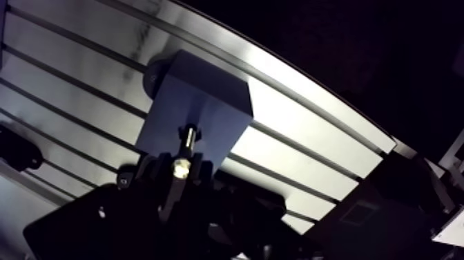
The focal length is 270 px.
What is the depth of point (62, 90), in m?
0.261
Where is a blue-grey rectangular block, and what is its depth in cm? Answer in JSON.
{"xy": [201, 97], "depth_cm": 19.5}
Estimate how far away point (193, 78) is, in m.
0.202
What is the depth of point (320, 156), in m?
0.324
